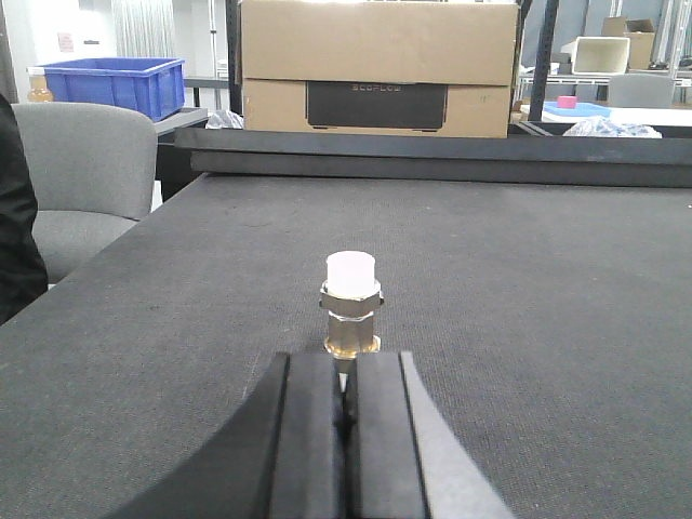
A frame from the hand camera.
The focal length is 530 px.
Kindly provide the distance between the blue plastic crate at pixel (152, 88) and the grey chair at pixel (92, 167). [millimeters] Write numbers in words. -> Four hundred fifteen millimetres.
